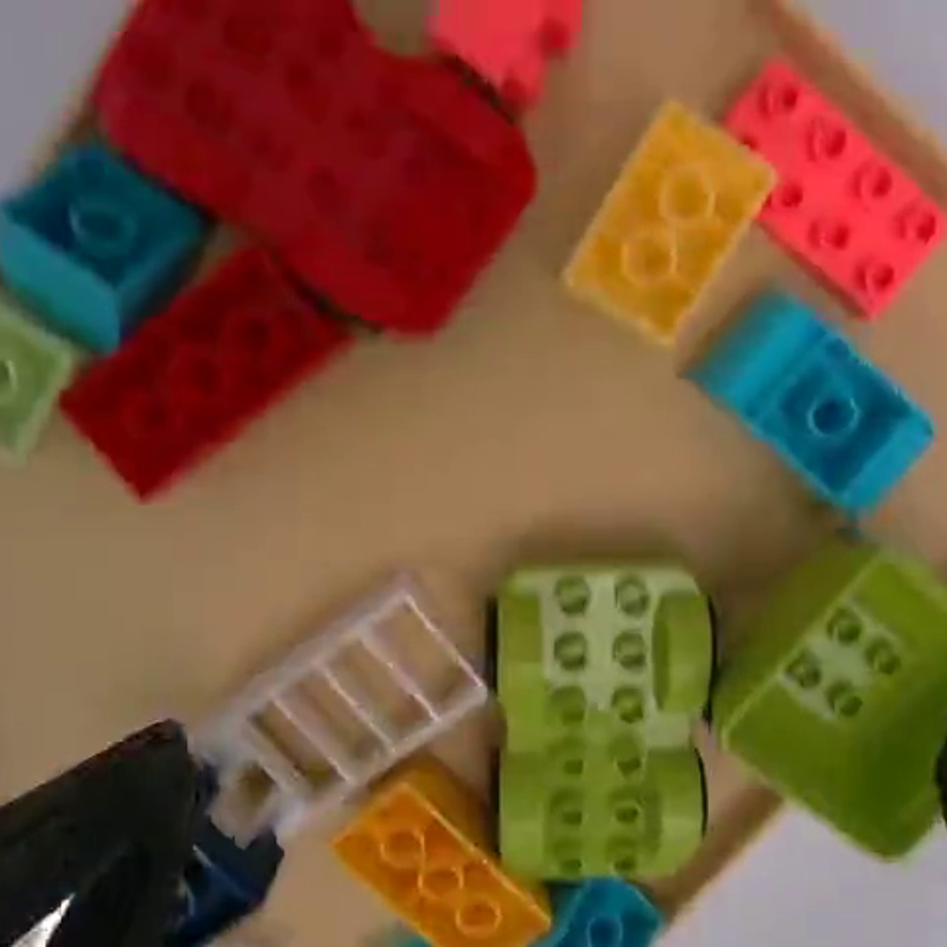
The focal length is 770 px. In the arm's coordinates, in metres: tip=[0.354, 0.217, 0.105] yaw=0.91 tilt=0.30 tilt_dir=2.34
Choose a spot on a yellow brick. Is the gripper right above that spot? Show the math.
Yellow brick: pixel (669, 219)
Going straight down, the gripper lands at: (550, 526)
Error right in the image: about 0.029 m
Error up in the image: about 0.082 m
Image right, in the arm's axes = (cos(yaw), sin(yaw)) = (cos(0.91), sin(0.91)) = (0.614, 0.790)
Image up, in the arm's axes = (-sin(yaw), cos(yaw)) = (-0.790, 0.614)
Move = error right * image right + error up * image up = 0.029 * (0.614, 0.790) + 0.082 * (-0.790, 0.614) = (-0.047, 0.073) m
Target = tip + move = (0.354, 0.217) + (-0.047, 0.073) = (0.307, 0.290) m
Length of the move = sqrt((-0.047)^2 + 0.073^2) = 0.087 m
Lined up (within 0.02 m)? 0.087 >= 0.02, so no
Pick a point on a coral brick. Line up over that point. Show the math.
Coral brick: pixel (839, 188)
Going straight down, the gripper lands at: (550, 526)
Error right in the image: about 0.076 m
Error up in the image: about 0.092 m
Image right, in the arm's axes = (cos(yaw), sin(yaw)) = (cos(0.91), sin(0.91)) = (0.614, 0.790)
Image up, in the arm's axes = (-sin(yaw), cos(yaw)) = (-0.790, 0.614)
Move = error right * image right + error up * image up = 0.076 * (0.614, 0.790) + 0.092 * (-0.790, 0.614) = (-0.026, 0.117) m
Target = tip + move = (0.354, 0.217) + (-0.026, 0.117) = (0.328, 0.334) m
Length of the move = sqrt((-0.026)^2 + 0.117^2) = 0.120 m
Lined up already (within 0.02 m)? 0.120 >= 0.02, so no
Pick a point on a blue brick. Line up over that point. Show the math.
Blue brick: pixel (819, 403)
Going straight down, the gripper lands at: (550, 526)
Error right in the image: about 0.069 m
Error up in the image: about 0.037 m
Image right, in the arm's axes = (cos(yaw), sin(yaw)) = (cos(0.91), sin(0.91)) = (0.614, 0.790)
Image up, in the arm's axes = (-sin(yaw), cos(yaw)) = (-0.790, 0.614)
Move = error right * image right + error up * image up = 0.069 * (0.614, 0.790) + 0.037 * (-0.790, 0.614) = (0.013, 0.077) m
Target = tip + move = (0.354, 0.217) + (0.013, 0.077) = (0.367, 0.294) m
Length of the move = sqrt(0.013^2 + 0.077^2) = 0.078 m
Lined up already (within 0.02 m)? 0.078 >= 0.02, so no
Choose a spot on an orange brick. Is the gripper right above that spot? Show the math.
Orange brick: pixel (435, 859)
Going straight down, the gripper lands at: (550, 526)
Error right in the image: about -0.035 m
Error up in the image: about -0.092 m
Image right, in the arm's axes = (cos(yaw), sin(yaw)) = (cos(0.91), sin(0.91)) = (0.614, 0.790)
Image up, in the arm's axes = (-sin(yaw), cos(yaw)) = (-0.790, 0.614)
Move = error right * image right + error up * image up = -0.035 * (0.614, 0.790) + (-0.092) * (-0.790, 0.614) = (0.051, -0.084) m
Target = tip + move = (0.354, 0.217) + (0.051, -0.084) = (0.405, 0.133) m
Length of the move = sqrt(0.051^2 + (-0.084)^2) = 0.098 m
Lined up (within 0.02 m)? 0.098 >= 0.02, so no
